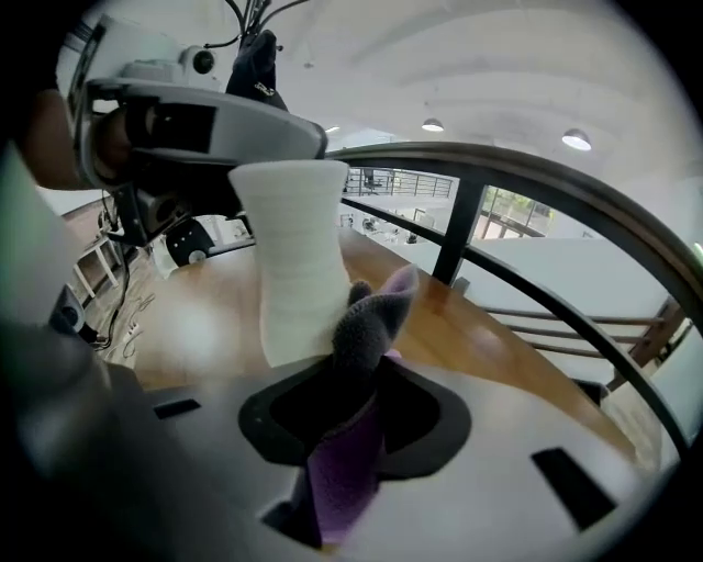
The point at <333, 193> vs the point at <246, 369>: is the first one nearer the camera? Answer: Yes.
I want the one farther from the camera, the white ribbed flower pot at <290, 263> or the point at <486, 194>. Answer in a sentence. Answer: In terms of distance to the camera, between the white ribbed flower pot at <290, 263> and the point at <486, 194> the larger belongs to the point at <486, 194>.
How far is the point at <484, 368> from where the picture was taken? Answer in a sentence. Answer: The range from the camera to the point at <484, 368> is 182 mm.
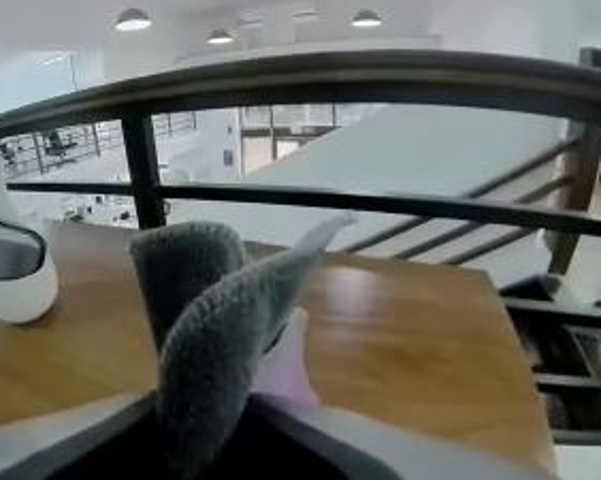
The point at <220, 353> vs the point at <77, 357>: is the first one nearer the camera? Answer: Yes.
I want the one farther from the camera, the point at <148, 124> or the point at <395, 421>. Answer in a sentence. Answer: In terms of distance to the camera, between the point at <148, 124> and the point at <395, 421> the larger belongs to the point at <148, 124>.
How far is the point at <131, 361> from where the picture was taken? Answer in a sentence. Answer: The range from the camera to the point at <131, 361> is 276 mm.
